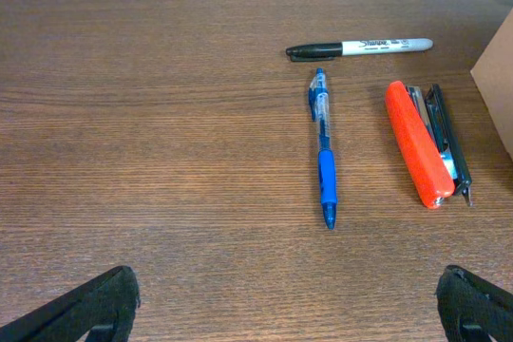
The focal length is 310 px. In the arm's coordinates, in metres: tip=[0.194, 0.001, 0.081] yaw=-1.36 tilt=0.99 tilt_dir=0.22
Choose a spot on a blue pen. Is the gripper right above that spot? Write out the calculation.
Blue pen: pixel (325, 162)
Going straight down, the gripper lands at: (290, 314)
Error right in the image: about 0.024 m
Error up in the image: about 0.097 m
Image right, in the arm's axes = (cos(yaw), sin(yaw)) = (cos(-1.36), sin(-1.36)) = (0.209, -0.978)
Image up, in the arm's axes = (-sin(yaw), cos(yaw)) = (0.978, 0.209)
Move = error right * image right + error up * image up = 0.024 * (0.209, -0.978) + 0.097 * (0.978, 0.209) = (0.100, -0.003) m
New position = tip + move = (0.194, 0.001) + (0.100, -0.003) = (0.294, -0.002) m
Distance to move = sqrt(0.100^2 + (-0.003)^2) = 0.100 m
Lined up (within 0.02 m)? 0.100 >= 0.02, so no
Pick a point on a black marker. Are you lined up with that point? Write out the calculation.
Black marker: pixel (361, 47)
Going straight down, the gripper lands at: (290, 314)
Error right in the image: about 0.063 m
Error up in the image: about 0.222 m
Image right, in the arm's axes = (cos(yaw), sin(yaw)) = (cos(-1.36), sin(-1.36)) = (0.209, -0.978)
Image up, in the arm's axes = (-sin(yaw), cos(yaw)) = (0.978, 0.209)
Move = error right * image right + error up * image up = 0.063 * (0.209, -0.978) + 0.222 * (0.978, 0.209) = (0.230, -0.015) m
New position = tip + move = (0.194, 0.001) + (0.230, -0.015) = (0.424, -0.014) m
Distance to move = sqrt(0.230^2 + (-0.015)^2) = 0.230 m
Lined up (within 0.02 m)? 0.230 >= 0.02, so no
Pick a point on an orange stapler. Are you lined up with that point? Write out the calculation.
Orange stapler: pixel (416, 142)
Going straight down, the gripper lands at: (290, 314)
Error right in the image: about 0.087 m
Error up in the image: about 0.108 m
Image right, in the arm's axes = (cos(yaw), sin(yaw)) = (cos(-1.36), sin(-1.36)) = (0.209, -0.978)
Image up, in the arm's axes = (-sin(yaw), cos(yaw)) = (0.978, 0.209)
Move = error right * image right + error up * image up = 0.087 * (0.209, -0.978) + 0.108 * (0.978, 0.209) = (0.124, -0.063) m
New position = tip + move = (0.194, 0.001) + (0.124, -0.063) = (0.318, -0.062) m
Distance to move = sqrt(0.124^2 + (-0.063)^2) = 0.139 m
Lined up (within 0.02 m)? 0.139 >= 0.02, so no
